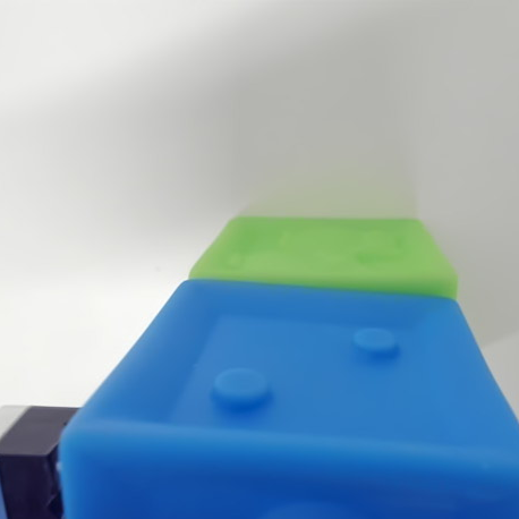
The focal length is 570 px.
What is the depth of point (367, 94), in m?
0.152
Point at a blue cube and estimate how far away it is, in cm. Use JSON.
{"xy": [272, 414], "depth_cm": 6.9}
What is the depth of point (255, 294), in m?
0.104
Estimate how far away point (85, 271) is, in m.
0.167
